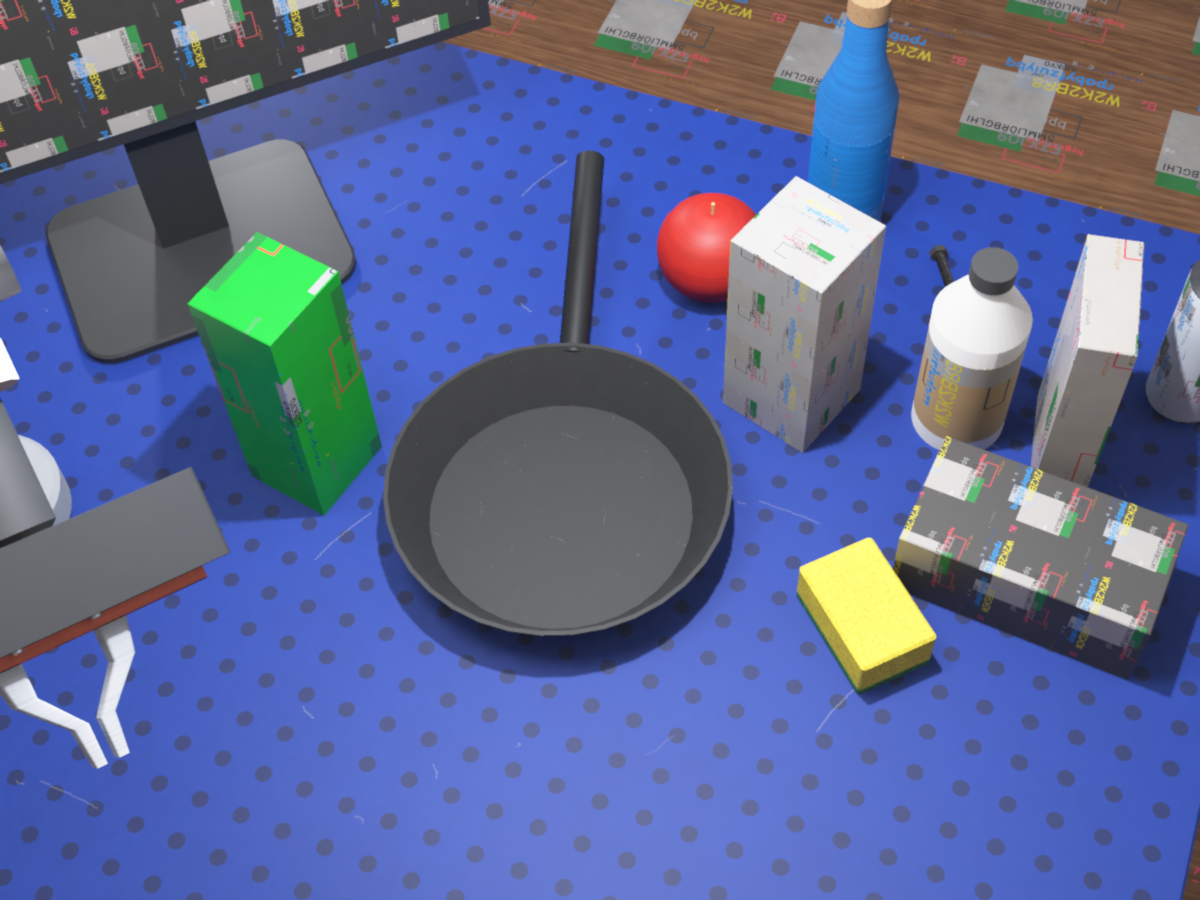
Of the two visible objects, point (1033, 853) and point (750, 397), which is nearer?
point (1033, 853)

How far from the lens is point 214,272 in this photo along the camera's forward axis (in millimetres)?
1304

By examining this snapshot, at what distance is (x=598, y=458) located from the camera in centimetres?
119.9

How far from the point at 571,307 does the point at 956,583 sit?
1.129 ft

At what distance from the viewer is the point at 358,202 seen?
1355 mm

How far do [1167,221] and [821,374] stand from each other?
1.195 metres

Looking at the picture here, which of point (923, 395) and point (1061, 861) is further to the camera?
point (923, 395)

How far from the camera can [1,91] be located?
1.134 meters

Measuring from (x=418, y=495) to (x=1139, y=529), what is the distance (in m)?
0.488

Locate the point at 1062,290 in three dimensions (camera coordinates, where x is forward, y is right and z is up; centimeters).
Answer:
(127.8, 35.6, 12.3)

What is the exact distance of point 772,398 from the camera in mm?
1177

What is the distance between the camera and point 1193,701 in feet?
3.546

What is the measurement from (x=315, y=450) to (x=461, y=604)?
146 mm

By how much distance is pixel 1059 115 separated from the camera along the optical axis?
7.436 ft

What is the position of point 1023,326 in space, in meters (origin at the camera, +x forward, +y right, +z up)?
(1.101, 0.281, 0.082)

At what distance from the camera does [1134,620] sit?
1044 mm

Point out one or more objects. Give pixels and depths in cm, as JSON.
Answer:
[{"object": "box", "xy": [800, 311], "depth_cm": 108.1}]

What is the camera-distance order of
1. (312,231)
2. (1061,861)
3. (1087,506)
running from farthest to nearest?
(312,231) → (1087,506) → (1061,861)
